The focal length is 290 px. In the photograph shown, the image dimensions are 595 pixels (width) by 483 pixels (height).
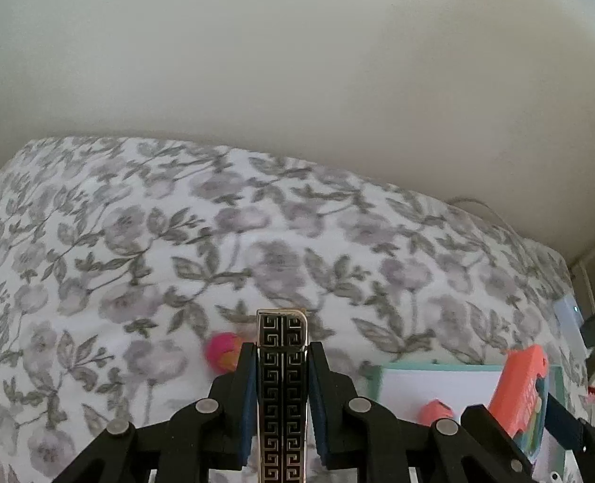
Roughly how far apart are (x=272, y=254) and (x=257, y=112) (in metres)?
0.240

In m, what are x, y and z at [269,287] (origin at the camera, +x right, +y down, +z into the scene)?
(-0.028, 0.048, 0.297)

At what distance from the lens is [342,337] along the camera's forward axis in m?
0.271

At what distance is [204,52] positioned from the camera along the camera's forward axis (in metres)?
0.356

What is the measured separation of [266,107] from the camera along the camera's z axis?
1.351 ft

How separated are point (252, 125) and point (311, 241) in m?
0.227

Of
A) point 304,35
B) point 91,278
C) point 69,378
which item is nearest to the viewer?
point 69,378

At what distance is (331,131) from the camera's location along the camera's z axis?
0.421m

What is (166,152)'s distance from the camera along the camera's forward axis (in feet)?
1.403

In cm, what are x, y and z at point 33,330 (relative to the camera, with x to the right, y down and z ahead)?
(-30.7, 9.3, 22.1)

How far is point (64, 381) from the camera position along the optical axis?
7.80 inches

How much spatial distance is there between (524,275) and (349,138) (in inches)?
13.91

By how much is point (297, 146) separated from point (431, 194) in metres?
0.236

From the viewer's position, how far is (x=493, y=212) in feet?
1.309

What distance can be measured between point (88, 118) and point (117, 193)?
10.73 inches

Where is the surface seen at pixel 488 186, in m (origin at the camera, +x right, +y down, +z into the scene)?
(0.323, -0.103, 0.412)

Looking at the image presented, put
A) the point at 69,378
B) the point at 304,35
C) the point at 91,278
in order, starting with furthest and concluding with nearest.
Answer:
the point at 304,35
the point at 91,278
the point at 69,378

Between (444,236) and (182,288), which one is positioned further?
(444,236)

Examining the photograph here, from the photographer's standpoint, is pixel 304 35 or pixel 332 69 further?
pixel 332 69

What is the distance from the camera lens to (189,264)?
0.304 m

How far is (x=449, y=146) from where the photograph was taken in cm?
38.8

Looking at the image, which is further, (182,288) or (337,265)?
(337,265)

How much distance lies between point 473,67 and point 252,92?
1.059 feet
